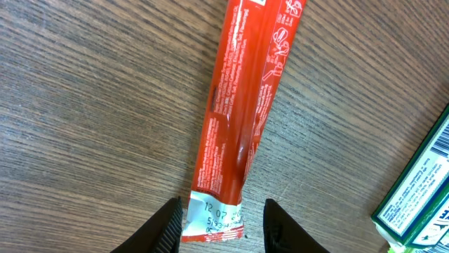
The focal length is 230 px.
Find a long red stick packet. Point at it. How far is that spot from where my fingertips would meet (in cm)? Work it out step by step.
Where the fingertips would meet: at (221, 209), depth ~ 9.5 cm
Long red stick packet: at (261, 20), depth ~ 8.4 cm
Forward = object depth - fingertip depth = 8.4 - 9.5 = -1.1 cm
Right of the fingertips ~ 1.5 cm
Down from the fingertips ~ -7.4 cm
Distance = sqrt(forward**2 + right**2 + down**2) = sqrt((-1.1)**2 + 1.5**2 + (-7.4)**2) = 7.6 cm
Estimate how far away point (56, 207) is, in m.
0.105
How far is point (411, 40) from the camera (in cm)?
11.5
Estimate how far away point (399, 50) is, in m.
0.116
